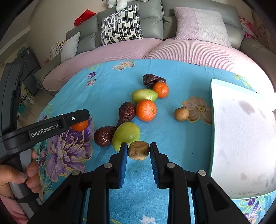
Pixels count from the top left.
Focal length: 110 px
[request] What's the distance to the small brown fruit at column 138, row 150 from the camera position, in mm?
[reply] 114
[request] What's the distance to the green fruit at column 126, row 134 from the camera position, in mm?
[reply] 153
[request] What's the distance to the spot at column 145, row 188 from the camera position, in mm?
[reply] 125
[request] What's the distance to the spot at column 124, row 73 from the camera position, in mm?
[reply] 325
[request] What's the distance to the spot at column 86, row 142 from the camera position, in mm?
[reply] 194
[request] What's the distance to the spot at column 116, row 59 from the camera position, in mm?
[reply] 484
